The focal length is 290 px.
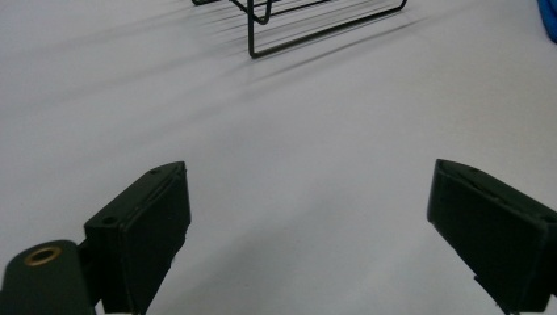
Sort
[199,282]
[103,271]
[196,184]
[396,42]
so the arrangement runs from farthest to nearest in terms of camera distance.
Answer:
1. [396,42]
2. [196,184]
3. [199,282]
4. [103,271]

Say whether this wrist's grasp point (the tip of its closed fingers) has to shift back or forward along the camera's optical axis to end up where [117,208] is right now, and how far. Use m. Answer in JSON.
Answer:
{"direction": "back", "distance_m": 0.047}

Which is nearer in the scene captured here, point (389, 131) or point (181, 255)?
point (181, 255)

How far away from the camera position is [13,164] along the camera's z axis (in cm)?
15.2

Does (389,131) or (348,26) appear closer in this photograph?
(389,131)

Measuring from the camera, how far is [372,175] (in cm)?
16.7

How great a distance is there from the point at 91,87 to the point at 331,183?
0.572ft

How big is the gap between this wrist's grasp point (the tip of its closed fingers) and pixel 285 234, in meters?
0.043

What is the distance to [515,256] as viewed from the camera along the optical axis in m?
0.066

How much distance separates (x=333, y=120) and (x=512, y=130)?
132 mm

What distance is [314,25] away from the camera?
10.70 inches

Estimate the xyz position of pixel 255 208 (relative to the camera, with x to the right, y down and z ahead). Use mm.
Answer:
(-11, 27, 148)

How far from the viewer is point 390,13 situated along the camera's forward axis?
30.2 centimetres

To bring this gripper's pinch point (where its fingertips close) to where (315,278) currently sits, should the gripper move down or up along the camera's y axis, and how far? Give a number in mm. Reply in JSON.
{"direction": "down", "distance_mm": 49}

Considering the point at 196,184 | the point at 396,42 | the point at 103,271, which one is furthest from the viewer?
the point at 396,42

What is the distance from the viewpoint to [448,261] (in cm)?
13.8

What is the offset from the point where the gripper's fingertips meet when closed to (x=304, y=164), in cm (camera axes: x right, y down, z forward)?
(0.5, -0.2, 5.6)

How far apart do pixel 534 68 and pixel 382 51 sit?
13.9cm

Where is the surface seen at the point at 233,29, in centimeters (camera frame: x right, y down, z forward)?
(-4.0, -11.5, 25.5)

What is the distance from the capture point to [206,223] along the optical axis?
0.141 metres

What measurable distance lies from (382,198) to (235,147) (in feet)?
0.295

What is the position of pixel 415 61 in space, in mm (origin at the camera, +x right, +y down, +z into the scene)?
(122, -84, 249)

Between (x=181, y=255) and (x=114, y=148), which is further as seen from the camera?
(x=114, y=148)

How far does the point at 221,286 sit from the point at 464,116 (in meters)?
0.202

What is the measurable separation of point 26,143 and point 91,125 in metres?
0.034

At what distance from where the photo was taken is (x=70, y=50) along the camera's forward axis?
219 mm

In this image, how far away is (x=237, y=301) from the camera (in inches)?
4.73
